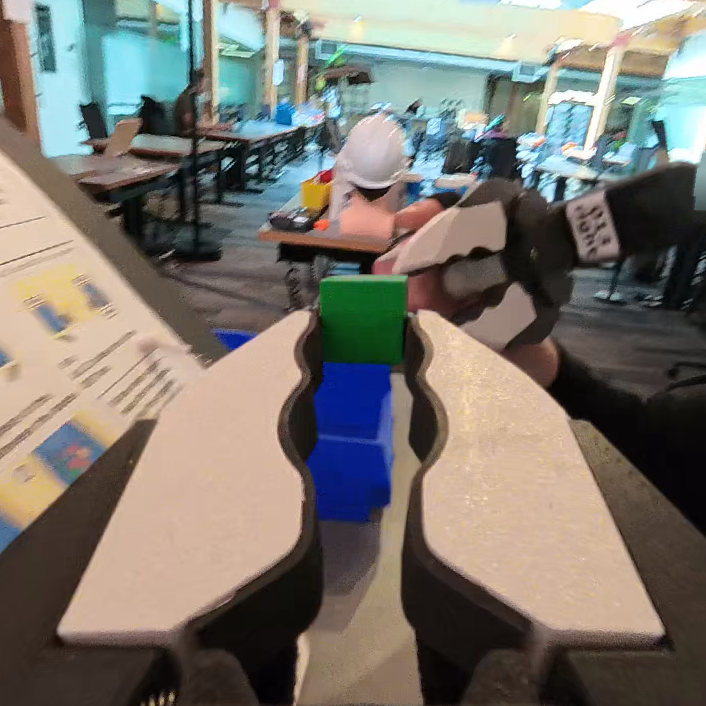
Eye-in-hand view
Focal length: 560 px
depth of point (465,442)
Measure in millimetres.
Maybe 87mm.
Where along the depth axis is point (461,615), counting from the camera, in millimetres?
67mm or so.
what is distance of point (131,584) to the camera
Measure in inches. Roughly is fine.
Its depth is about 3in.
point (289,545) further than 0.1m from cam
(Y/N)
N
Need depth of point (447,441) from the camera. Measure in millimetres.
That's 88mm.
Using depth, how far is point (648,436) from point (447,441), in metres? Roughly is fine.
Roughly 0.52m.
